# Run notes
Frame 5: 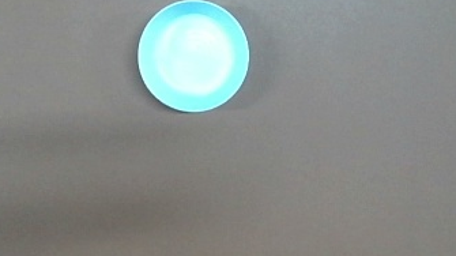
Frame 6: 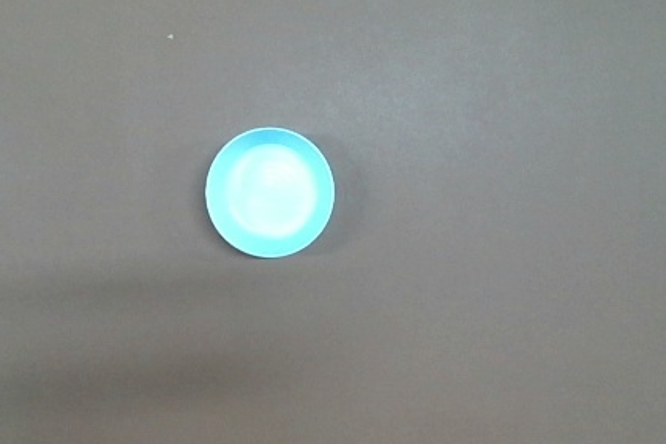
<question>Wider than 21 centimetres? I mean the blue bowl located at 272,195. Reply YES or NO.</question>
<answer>NO</answer>
